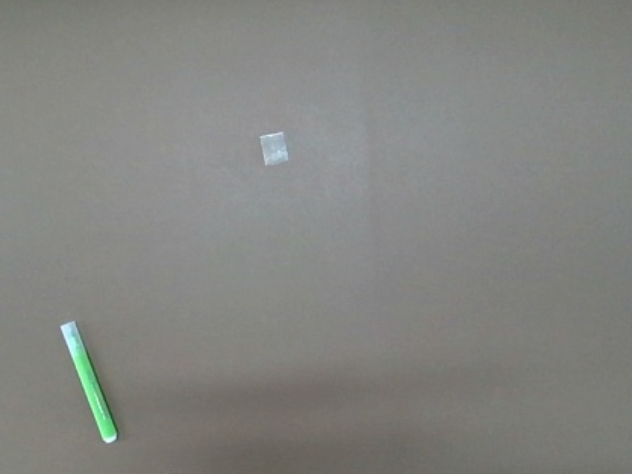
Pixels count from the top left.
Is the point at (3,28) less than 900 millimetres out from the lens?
yes
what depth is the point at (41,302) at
585 millimetres.
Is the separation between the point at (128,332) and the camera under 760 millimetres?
yes
